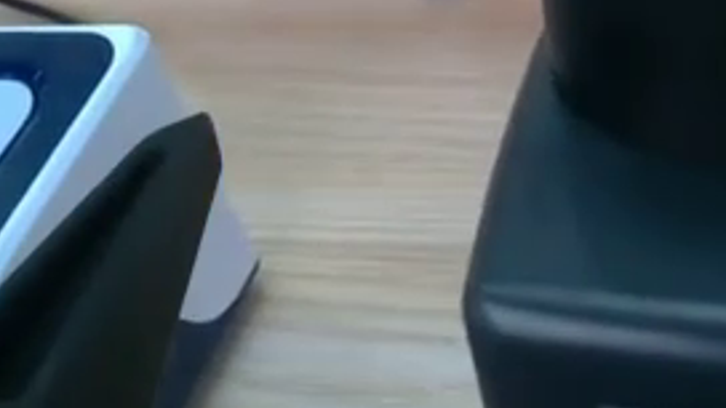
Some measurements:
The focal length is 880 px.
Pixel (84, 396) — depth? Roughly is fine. 8 cm
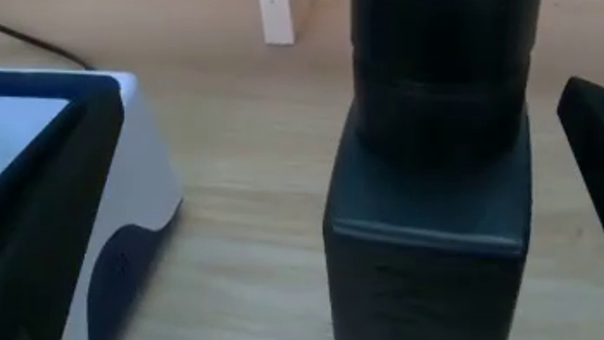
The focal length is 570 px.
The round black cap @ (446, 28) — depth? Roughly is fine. 8 cm
